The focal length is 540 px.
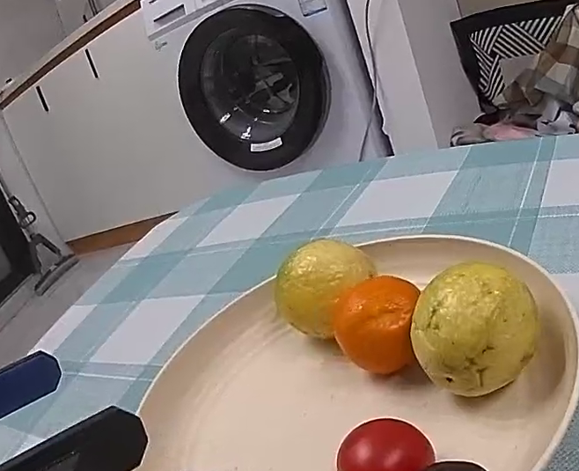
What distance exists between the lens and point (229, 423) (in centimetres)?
25.7

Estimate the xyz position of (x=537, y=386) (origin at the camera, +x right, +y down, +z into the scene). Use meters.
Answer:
(0.097, 0.059, 0.191)

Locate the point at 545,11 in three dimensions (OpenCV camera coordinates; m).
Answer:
(0.797, -0.800, 1.582)

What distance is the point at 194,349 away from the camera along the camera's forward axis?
0.29 meters

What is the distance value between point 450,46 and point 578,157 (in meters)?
1.45

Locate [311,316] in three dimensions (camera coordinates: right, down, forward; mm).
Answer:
(11, 39, 263)

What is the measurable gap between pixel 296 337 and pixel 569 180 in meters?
0.23

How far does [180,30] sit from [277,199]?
130.0cm

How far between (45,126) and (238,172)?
1142 millimetres

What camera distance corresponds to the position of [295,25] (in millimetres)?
1438

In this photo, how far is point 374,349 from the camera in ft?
0.75

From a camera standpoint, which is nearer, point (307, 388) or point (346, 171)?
point (307, 388)

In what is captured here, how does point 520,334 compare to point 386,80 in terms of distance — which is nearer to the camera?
point 520,334

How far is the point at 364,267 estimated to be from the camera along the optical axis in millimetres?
265

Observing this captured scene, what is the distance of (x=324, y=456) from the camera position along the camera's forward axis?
0.21 metres

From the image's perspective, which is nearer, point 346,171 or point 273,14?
point 346,171

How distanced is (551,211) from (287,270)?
178mm

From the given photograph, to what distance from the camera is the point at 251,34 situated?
1.53 metres

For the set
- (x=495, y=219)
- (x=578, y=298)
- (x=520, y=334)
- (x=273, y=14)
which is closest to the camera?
(x=520, y=334)

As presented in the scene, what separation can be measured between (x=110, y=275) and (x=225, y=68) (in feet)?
4.25

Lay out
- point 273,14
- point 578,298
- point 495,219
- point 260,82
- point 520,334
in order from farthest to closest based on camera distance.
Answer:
point 260,82, point 273,14, point 495,219, point 578,298, point 520,334

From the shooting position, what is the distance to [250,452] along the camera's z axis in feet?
0.77

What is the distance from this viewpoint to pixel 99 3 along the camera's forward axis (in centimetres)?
253.4
